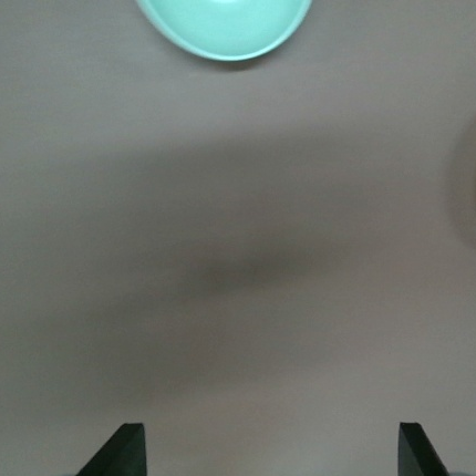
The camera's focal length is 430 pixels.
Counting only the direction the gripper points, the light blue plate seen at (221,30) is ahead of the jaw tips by 21 cm.
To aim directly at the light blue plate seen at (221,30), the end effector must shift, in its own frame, up.
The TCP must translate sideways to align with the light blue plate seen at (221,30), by 6 cm to the left.
